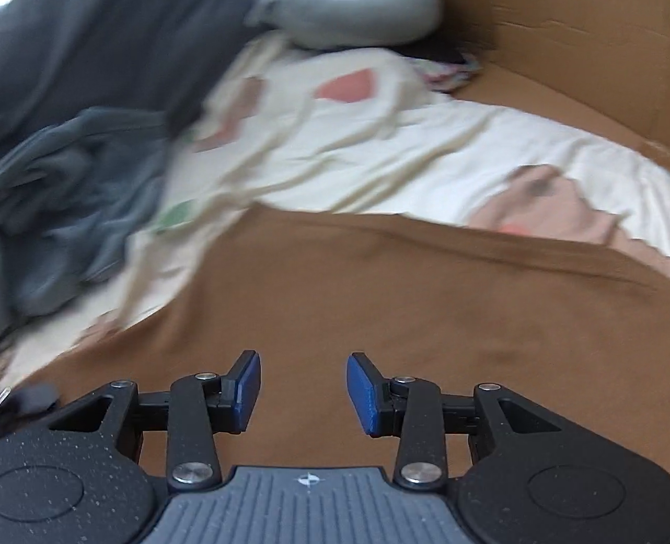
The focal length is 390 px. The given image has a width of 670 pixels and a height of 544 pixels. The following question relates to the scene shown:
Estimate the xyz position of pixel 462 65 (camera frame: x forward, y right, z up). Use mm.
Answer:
(518, 200, 316)

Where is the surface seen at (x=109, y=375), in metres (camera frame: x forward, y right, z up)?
(0.325, -0.218, -0.103)

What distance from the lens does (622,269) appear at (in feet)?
0.812

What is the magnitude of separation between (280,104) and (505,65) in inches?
15.07

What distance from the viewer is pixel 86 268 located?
0.412 meters

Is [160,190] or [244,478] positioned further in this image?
[160,190]

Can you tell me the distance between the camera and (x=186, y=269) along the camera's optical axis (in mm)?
399

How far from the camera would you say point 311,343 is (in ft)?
0.965

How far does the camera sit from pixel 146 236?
401 millimetres

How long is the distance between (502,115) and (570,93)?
17.1cm

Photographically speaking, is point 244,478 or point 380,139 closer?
point 244,478

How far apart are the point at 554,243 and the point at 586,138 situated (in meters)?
0.192

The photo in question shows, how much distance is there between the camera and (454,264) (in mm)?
303

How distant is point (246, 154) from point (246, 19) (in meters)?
0.280

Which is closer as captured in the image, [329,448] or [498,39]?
[329,448]

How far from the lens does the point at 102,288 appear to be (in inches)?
16.45

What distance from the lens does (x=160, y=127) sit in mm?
533

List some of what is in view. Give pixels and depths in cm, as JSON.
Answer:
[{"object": "brown garment", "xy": [446, 307], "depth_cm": 28.3}, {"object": "cardboard wall", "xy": [575, 27], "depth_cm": 37.7}, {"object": "grey neck pillow", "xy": [350, 13], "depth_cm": 45.3}, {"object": "dark blanket", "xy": [78, 27], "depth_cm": 40.7}]
